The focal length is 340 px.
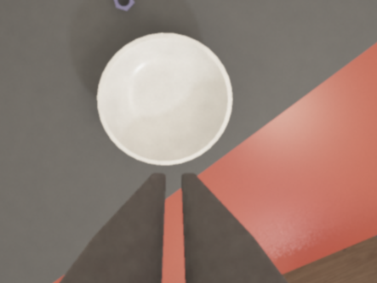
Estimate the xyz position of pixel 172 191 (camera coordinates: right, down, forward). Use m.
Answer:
(-0.014, 0.045, 0.306)

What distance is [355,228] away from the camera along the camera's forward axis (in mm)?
343

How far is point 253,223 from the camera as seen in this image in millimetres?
329

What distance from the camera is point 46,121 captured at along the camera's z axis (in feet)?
0.893

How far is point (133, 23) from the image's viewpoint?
0.252 metres

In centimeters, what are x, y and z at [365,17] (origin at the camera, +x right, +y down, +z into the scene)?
(13.5, -9.5, 26.8)

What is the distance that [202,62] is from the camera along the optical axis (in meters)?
0.254

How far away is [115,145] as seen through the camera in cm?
28.5

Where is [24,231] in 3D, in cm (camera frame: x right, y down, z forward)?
(-15.0, 8.3, 30.6)

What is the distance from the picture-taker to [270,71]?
0.905 feet

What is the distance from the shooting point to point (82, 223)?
309 millimetres

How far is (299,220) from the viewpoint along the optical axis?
33.3 centimetres

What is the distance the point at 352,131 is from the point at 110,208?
225mm
